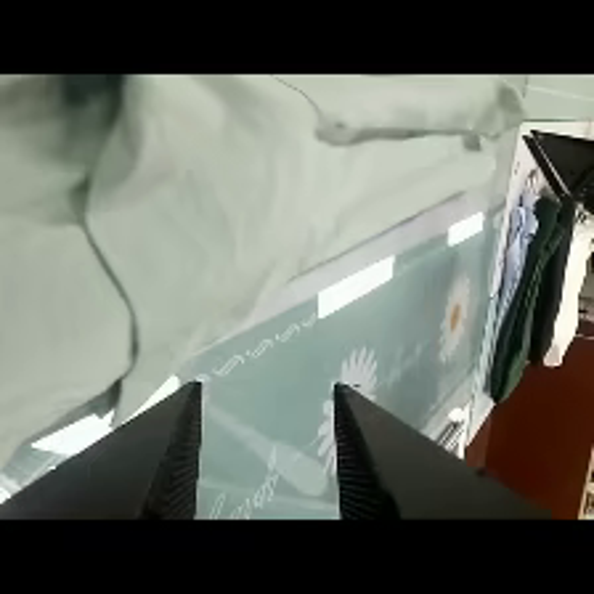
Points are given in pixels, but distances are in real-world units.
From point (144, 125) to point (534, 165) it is 86.5 centimetres.
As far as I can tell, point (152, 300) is 32.5 centimetres from the camera.
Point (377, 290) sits 57.7 centimetres from the camera.
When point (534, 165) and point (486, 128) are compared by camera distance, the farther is point (534, 165).
